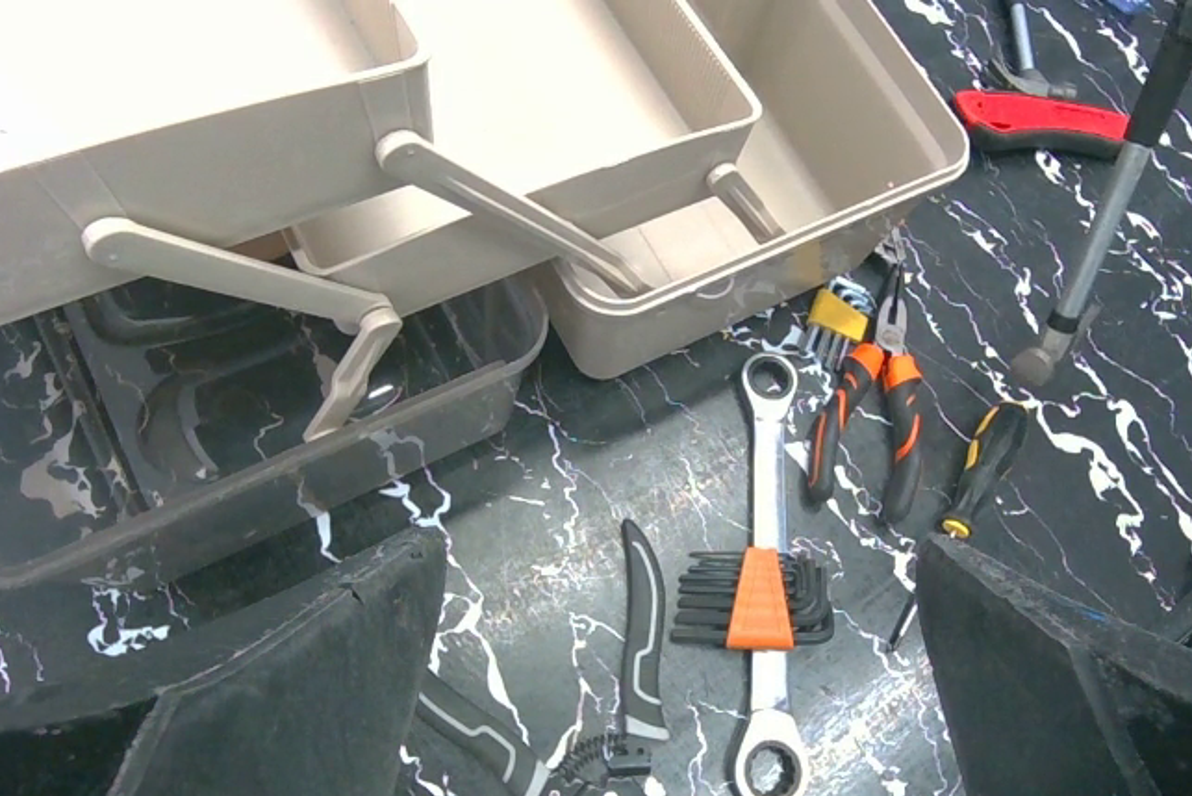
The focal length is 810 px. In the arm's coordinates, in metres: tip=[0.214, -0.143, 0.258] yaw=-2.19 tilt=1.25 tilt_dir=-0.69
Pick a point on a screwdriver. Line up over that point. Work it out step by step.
Screwdriver: at (979, 466)
Where the gripper would land: (575, 674)
Offset right in the picture ≈ 0.213 m
Offset up in the picture ≈ 0.114 m
Picture right, in the arm's axes = (cos(yaw), sin(yaw)) = (cos(-2.19), sin(-2.19)) = (-0.580, -0.814)
Picture up, in the arm's axes = (-sin(yaw), cos(yaw)) = (0.814, -0.580)
Move = offset right × picture right + offset up × picture up = 0.213 × (-0.580, -0.814) + 0.114 × (0.814, -0.580) = (-0.031, -0.240) m
Target = tip + move = (0.214, -0.143) + (-0.031, -0.240) = (0.183, -0.383) m
Distance to move = √((-0.031)² + (-0.240)²) = 0.242 m
Lined up already (within 0.02 m)? 0.242 ≥ 0.02, so no
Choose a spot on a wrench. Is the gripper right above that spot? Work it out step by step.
Wrench: at (770, 498)
Where the gripper would land: (575, 674)
Offset right in the picture ≈ 0.095 m
Offset up in the picture ≈ 0.090 m
Picture right, in the arm's axes = (cos(yaw), sin(yaw)) = (cos(-2.19), sin(-2.19)) = (-0.580, -0.814)
Picture up, in the arm's axes = (-sin(yaw), cos(yaw)) = (0.814, -0.580)
Move = offset right × picture right + offset up × picture up = 0.095 × (-0.580, -0.814) + 0.090 × (0.814, -0.580) = (0.018, -0.130) m
Target = tip + move = (0.214, -0.143) + (0.018, -0.130) = (0.232, -0.273) m
Distance to move = √(0.018² + (-0.130)²) = 0.131 m
Lined up (within 0.02 m)? 0.131 ≥ 0.02, so no
